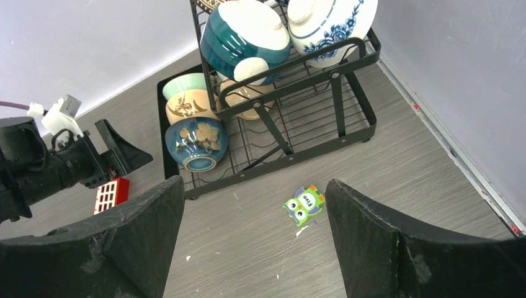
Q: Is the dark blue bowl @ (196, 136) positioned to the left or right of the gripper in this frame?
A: left
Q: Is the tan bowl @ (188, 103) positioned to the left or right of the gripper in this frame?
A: left
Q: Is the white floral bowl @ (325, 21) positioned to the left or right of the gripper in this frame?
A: right
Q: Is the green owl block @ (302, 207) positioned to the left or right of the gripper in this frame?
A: right
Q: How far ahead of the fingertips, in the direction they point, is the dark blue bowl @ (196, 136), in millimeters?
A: about 244 millimeters
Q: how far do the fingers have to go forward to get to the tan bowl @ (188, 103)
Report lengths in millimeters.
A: about 316 millimeters
